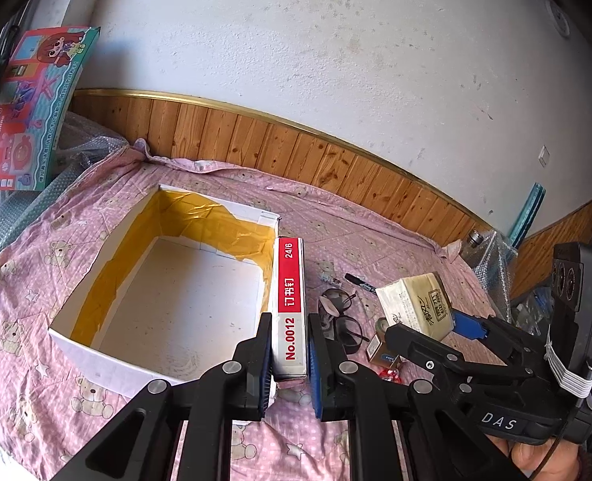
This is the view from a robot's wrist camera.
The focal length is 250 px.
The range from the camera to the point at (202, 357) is 0.283 meters.
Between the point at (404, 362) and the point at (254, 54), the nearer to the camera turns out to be the point at (404, 362).
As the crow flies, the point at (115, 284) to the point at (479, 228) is 1.231 meters.
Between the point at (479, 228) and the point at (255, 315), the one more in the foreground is the point at (255, 315).
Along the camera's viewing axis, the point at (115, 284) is 0.268 meters out.
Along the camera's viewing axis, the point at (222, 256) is 0.452 meters out.
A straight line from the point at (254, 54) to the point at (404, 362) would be 0.808 meters long.
